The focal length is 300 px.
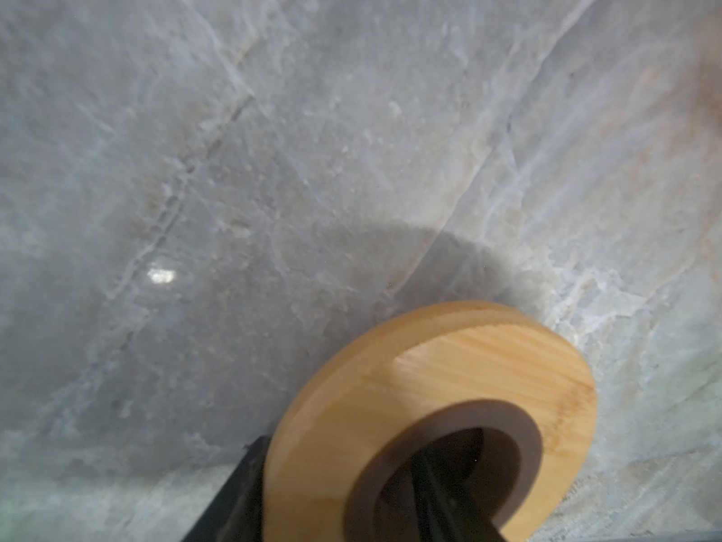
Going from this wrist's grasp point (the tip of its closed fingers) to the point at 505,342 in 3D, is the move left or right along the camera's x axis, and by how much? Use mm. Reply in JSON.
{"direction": "right", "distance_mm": 38}

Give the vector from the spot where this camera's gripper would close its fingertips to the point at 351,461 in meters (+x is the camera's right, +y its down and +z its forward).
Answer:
(0.003, -0.013, -0.027)

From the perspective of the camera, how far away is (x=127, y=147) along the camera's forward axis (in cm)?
6.2

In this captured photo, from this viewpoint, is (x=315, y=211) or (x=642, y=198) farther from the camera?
(x=642, y=198)

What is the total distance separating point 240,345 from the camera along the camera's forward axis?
8.2 cm

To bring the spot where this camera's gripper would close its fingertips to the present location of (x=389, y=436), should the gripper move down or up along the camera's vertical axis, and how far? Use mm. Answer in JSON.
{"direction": "up", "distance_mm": 18}

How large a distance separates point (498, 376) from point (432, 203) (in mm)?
44

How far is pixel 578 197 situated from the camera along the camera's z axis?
0.097m

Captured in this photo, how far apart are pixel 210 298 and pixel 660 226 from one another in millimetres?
148

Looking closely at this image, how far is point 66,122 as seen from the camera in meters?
0.058

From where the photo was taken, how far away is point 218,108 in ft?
0.211

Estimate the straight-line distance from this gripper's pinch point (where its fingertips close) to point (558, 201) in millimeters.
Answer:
97

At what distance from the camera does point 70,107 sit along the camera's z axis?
0.188 ft

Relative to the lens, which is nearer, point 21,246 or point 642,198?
point 21,246

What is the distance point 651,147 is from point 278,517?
0.143 m

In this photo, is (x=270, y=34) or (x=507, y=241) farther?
(x=507, y=241)

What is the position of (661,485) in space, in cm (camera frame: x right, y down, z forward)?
(16.9, 11.3, 17.7)

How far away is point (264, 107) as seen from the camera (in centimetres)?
6.7

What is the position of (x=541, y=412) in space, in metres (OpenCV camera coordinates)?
(0.047, 0.034, 0.081)

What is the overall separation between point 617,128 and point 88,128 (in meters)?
0.135

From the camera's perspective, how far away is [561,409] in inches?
3.26

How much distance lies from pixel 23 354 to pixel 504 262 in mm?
131

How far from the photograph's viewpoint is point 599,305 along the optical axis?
0.379 feet

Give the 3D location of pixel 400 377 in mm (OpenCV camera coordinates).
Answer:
(8, 21, 64)
